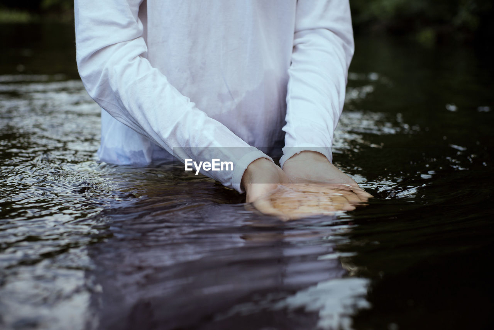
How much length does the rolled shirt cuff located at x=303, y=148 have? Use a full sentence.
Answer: Based on the photo, the length of the rolled shirt cuff located at x=303, y=148 is estimated at 0.3 ft.
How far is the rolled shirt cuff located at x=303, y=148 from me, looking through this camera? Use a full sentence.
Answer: The range from the camera to the rolled shirt cuff located at x=303, y=148 is 4.4 ft.
